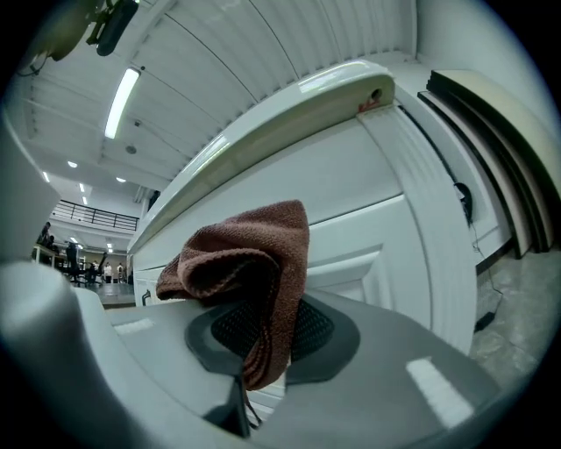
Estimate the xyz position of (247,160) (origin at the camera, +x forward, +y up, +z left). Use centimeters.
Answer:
(15.3, 7.3, 4.1)

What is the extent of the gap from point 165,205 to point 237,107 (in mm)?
2420

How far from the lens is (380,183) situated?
9.2 cm

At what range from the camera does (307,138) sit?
5.18 inches

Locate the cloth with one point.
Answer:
(249,272)

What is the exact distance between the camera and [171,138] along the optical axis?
1833 millimetres

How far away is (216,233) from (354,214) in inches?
4.16

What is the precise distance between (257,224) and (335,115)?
0.439ft

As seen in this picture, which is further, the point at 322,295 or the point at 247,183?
the point at 247,183

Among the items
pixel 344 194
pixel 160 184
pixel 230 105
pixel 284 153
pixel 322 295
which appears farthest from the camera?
pixel 160 184

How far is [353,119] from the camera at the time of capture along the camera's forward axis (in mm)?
110

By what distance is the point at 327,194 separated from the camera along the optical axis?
0.368ft

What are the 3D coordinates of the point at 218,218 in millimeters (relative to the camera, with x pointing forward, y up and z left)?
(172, 2, 85)

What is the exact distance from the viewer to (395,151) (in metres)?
0.09

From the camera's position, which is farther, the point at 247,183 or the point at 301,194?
the point at 247,183

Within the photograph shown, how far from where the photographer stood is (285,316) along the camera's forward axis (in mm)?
77

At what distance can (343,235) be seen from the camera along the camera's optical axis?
0.10m

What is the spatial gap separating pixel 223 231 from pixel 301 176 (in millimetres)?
88
